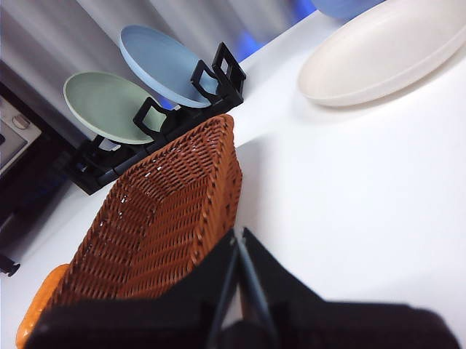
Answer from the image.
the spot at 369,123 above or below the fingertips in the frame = Above
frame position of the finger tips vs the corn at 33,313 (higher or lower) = Higher
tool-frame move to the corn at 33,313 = Left 23 centimetres; down 20 centimetres; forward 18 centimetres
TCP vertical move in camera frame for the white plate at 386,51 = Up
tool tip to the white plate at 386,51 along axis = 32 centimetres
